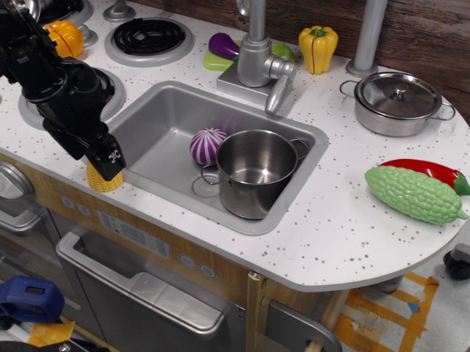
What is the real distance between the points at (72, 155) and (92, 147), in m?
0.073
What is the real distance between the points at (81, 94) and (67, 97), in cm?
1.3
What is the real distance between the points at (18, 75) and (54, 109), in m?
0.040
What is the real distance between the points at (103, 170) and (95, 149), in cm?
2.7
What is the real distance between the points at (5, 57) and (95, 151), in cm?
10.3
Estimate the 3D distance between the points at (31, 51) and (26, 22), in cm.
2.4
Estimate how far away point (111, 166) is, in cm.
43.5
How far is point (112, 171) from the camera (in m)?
0.440
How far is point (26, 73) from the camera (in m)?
0.352
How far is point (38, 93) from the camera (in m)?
0.368
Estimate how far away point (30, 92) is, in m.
0.365
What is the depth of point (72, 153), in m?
0.464
